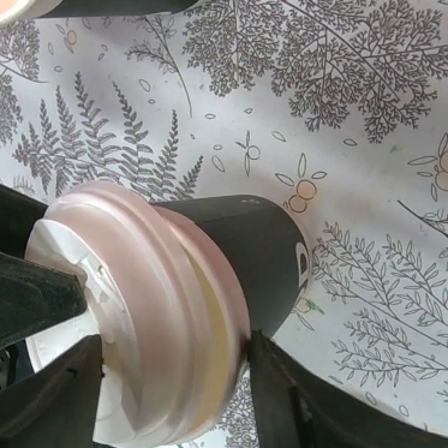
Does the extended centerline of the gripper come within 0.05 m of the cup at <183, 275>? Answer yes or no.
yes

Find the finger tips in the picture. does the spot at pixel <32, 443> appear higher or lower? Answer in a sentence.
In the picture, the spot at pixel <32, 443> appears lower than the finger tips.

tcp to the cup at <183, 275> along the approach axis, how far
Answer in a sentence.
Moving straight along its axis, the tool tip reaches the level of the cup at <183, 275> after 0.006 m.

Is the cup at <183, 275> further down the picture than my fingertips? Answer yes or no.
No.

